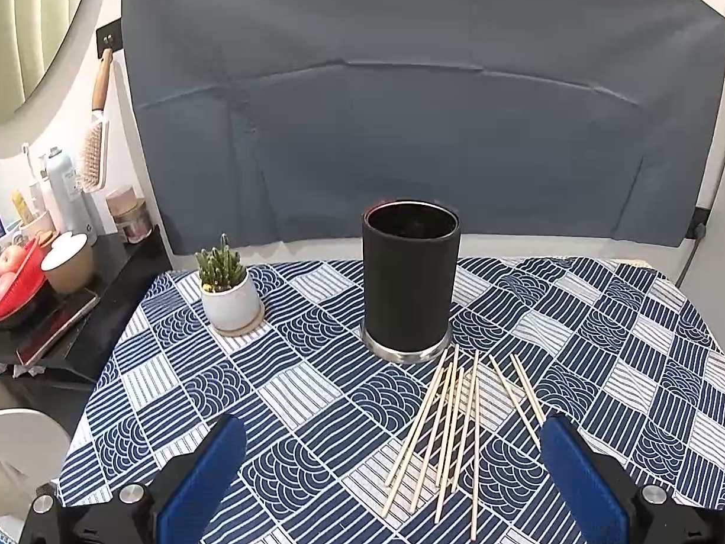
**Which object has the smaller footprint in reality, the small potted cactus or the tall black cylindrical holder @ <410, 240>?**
small potted cactus

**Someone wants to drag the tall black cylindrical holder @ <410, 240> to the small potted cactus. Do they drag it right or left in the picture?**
left

